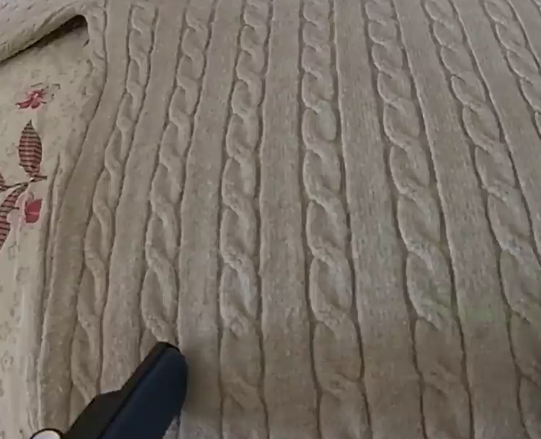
depth at the spot at (235, 171) - 148mm
the spot at (354, 138) camera range - 143mm
camera range to the spot at (62, 130) - 191mm
depth reading for the spot at (526, 142) - 130mm
the spot at (155, 342) distance to camera - 125mm
